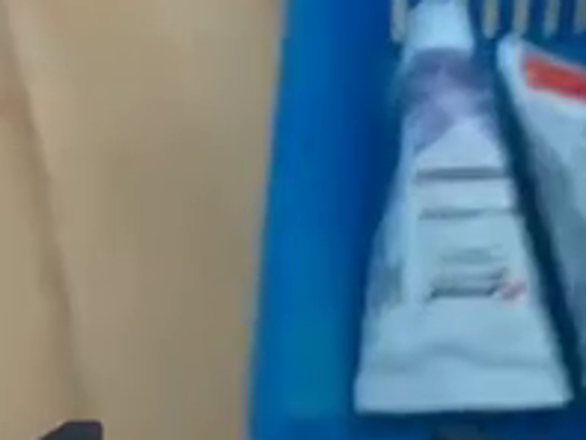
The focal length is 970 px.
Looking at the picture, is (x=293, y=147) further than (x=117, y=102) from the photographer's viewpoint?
No

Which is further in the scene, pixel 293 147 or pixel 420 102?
pixel 420 102

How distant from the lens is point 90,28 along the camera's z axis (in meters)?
0.272

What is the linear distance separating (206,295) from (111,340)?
0.075 ft

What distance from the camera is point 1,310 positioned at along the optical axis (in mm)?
211

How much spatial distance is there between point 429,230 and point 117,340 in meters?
0.069

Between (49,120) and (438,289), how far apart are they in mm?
116

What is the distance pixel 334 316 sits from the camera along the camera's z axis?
0.563 feet

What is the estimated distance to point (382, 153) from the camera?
22.5cm

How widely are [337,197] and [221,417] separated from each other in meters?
0.049

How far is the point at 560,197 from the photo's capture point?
193 millimetres

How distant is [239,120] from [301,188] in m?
0.089

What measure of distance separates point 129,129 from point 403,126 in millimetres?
74

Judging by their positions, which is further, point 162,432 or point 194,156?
point 194,156

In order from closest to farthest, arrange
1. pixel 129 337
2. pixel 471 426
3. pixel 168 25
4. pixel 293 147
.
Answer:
pixel 293 147
pixel 471 426
pixel 129 337
pixel 168 25

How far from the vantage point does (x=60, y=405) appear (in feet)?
0.637

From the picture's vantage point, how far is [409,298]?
0.188 metres

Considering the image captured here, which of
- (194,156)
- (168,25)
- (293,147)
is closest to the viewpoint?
(293,147)

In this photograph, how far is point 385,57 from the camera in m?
0.241

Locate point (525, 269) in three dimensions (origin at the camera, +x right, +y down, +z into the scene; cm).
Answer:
(4.3, 1.0, 18.8)

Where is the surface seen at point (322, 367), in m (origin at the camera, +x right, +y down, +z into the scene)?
(0.004, 0.024, 0.159)

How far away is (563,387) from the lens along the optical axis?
0.579ft

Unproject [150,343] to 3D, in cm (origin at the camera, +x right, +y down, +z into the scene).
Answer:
(-3.1, 2.6, 20.3)
